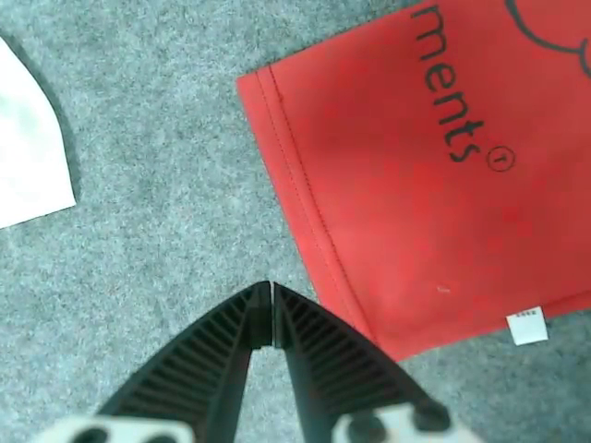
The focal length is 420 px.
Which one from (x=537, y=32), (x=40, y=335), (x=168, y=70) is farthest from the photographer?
(x=40, y=335)

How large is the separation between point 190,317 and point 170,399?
0.13m

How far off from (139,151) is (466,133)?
0.15m

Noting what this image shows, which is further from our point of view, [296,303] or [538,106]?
[538,106]

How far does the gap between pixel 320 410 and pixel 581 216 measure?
0.16m

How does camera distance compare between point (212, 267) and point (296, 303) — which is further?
point (212, 267)

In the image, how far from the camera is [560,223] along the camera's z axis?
0.601 ft

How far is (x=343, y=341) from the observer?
10.3cm

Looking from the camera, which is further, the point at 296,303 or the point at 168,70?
the point at 168,70

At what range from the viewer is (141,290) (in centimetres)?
21.7

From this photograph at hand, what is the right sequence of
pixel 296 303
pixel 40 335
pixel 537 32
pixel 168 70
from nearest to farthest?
pixel 296 303 → pixel 537 32 → pixel 168 70 → pixel 40 335

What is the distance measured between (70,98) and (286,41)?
0.11m

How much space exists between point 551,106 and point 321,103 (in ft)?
0.32

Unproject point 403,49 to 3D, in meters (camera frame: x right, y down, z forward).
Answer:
(0.046, -0.074, 0.180)

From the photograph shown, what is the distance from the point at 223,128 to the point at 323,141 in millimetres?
50

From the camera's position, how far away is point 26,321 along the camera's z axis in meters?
0.23

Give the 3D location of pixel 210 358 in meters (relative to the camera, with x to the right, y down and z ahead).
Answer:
(-0.020, 0.032, 0.098)

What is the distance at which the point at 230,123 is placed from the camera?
19.9 cm

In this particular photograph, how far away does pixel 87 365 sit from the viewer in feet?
0.75

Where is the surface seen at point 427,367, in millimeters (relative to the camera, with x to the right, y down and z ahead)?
(65, 71, 204)

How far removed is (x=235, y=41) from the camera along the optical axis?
0.638ft

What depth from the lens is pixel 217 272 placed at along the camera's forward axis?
0.691 ft

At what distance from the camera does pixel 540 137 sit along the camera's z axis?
180mm
